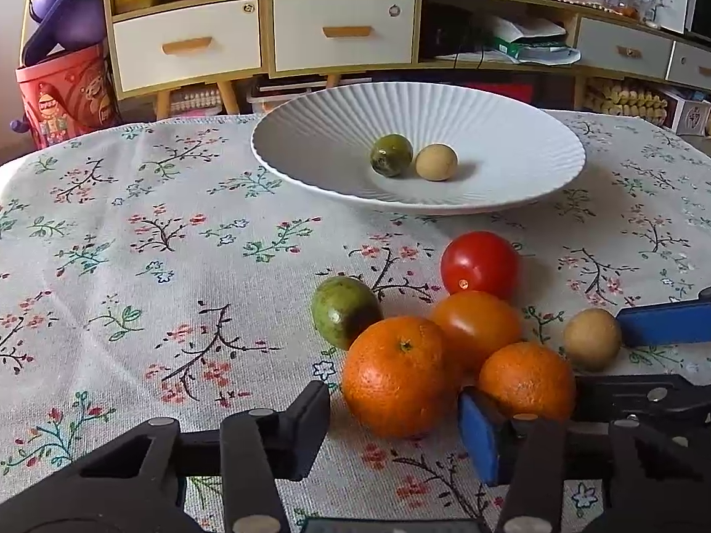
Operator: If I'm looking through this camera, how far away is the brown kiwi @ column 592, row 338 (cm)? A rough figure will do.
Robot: About 17 centimetres.
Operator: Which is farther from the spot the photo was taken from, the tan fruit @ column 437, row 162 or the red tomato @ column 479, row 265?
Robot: The tan fruit.
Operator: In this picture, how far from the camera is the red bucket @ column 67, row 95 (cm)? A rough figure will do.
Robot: About 84 centimetres.
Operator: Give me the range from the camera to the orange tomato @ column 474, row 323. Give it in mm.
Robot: About 171 millimetres.
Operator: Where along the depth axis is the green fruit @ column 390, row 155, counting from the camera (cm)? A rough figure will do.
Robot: About 28 centimetres.
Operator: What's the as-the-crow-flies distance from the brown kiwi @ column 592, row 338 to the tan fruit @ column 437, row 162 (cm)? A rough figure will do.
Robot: About 16 centimetres.
